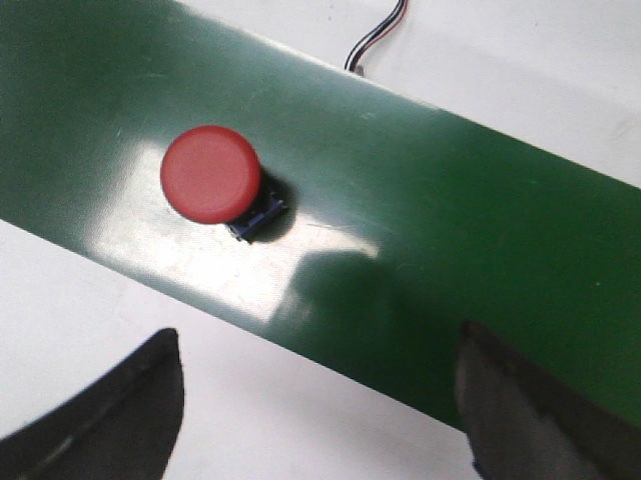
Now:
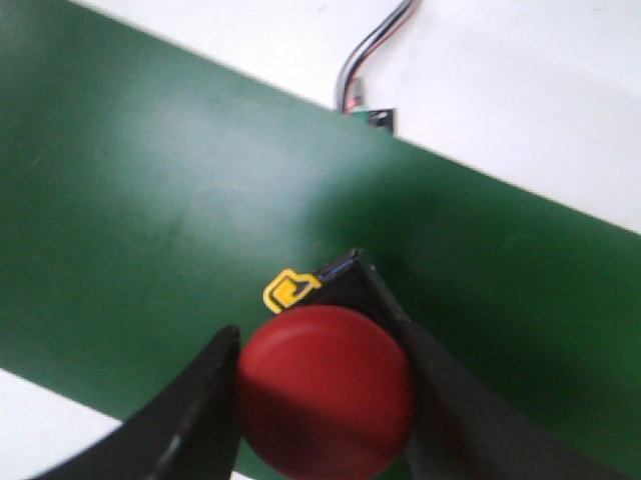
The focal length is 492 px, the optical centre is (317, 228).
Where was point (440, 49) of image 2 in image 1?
[421, 48]
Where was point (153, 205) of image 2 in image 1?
hidden
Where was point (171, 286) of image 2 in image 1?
hidden
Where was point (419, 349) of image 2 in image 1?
on the gripper
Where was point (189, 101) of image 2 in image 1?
[236, 59]
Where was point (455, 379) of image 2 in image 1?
on the gripper
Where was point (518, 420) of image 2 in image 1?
on the gripper
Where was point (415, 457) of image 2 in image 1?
on the gripper
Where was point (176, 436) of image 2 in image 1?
on the gripper
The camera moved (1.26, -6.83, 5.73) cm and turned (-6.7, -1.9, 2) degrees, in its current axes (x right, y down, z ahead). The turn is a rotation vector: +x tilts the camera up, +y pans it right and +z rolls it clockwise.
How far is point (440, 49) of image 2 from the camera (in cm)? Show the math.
Match in image 1: (421, 48)
Lens distortion: small
With the camera's turn undone = (421, 48) rotated by (6.7, 1.9, -2) degrees = (436, -26)
Shift in y = -26 − 49 = -75 px
Pixels from centre = -26 − 228 = -254 px
Depth = (focal length × move down − pixels from centre × move ahead) ÷ shift = (492 × (-6.83) − (-254) × 5.73) ÷ (-75) = (-3360.36 − (-1455.42)) ÷ (-75) = -1904.94 ÷ (-75) = 25.4 cm
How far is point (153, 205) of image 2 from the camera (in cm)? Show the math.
Match in image 1: hidden, so can't triangulate
Estimated depth ≈ 19.9 cm
